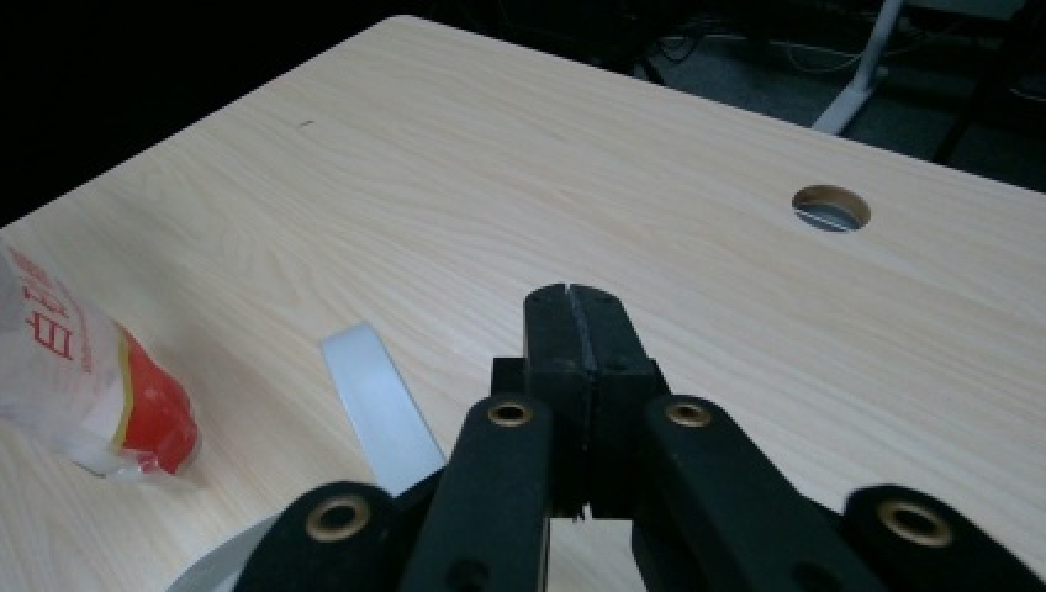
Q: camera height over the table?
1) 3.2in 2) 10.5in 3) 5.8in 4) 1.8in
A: 2
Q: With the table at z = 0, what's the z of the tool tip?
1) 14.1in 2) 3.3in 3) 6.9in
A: 3
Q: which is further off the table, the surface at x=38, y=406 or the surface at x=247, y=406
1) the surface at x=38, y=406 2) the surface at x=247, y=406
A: 1
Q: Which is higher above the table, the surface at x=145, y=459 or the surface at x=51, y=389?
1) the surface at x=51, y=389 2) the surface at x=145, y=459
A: 1
